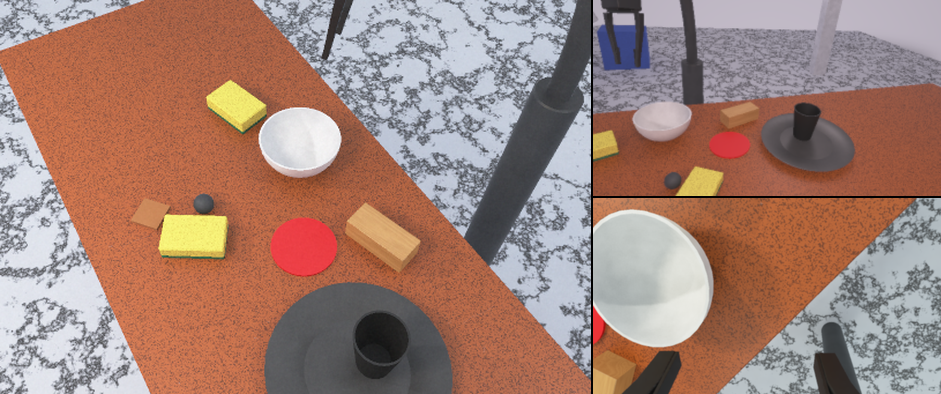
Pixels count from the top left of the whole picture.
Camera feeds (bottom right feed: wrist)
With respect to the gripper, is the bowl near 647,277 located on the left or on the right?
Left
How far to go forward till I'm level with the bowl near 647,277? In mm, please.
166 mm
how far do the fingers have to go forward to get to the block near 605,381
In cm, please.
12.3 cm
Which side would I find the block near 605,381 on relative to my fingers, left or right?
Left
